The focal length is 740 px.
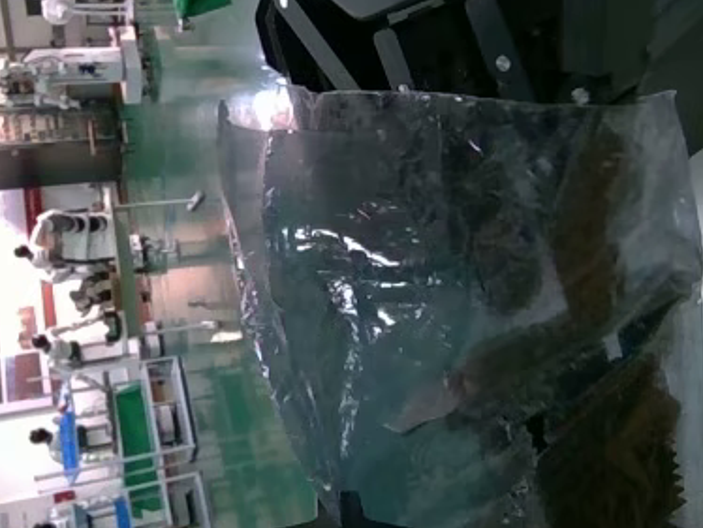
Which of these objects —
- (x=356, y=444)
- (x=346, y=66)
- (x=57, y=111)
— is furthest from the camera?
(x=57, y=111)

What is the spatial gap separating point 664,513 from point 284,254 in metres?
0.110

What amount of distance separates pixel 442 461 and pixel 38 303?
744.1 centimetres

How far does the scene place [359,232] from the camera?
0.541ft

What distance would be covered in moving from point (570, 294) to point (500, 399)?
2.9cm

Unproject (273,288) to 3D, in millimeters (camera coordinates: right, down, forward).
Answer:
(-18, 5, 166)

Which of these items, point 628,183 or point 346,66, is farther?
point 346,66

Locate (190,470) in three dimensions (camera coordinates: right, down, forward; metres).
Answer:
(-1.278, 1.639, 5.827)

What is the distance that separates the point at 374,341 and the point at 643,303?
6.6 centimetres

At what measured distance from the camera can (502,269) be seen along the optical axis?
0.167 meters

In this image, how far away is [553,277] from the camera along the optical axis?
0.168 meters

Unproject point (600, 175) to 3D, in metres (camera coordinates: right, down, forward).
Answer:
(0.058, -0.021, 0.174)

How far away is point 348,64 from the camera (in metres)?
0.224

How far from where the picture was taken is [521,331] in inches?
6.54

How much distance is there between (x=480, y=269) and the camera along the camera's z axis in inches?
6.54

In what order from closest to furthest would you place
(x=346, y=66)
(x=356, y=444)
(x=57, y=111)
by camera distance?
(x=356, y=444)
(x=346, y=66)
(x=57, y=111)

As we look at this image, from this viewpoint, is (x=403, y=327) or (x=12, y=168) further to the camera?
(x=12, y=168)

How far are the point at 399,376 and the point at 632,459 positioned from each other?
6.3cm

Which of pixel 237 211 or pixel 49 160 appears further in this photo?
pixel 49 160

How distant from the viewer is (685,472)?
18.4 cm

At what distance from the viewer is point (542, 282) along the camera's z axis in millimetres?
168

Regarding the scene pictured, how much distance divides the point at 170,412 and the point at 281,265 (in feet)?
20.299

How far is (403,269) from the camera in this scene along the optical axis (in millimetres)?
164
